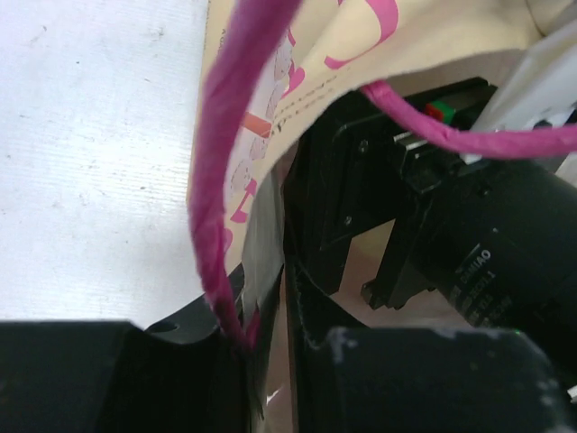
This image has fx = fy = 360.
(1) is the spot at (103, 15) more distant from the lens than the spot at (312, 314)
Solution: yes
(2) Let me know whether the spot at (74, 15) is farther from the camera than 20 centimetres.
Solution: yes
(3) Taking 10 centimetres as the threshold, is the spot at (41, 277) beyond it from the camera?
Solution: yes
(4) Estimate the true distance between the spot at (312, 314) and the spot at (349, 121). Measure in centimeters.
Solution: 5.0 centimetres
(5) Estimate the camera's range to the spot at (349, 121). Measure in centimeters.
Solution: 9.4 centimetres
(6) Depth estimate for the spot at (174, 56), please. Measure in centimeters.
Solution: 33.3 centimetres
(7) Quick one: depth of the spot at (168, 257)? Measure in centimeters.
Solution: 33.4 centimetres
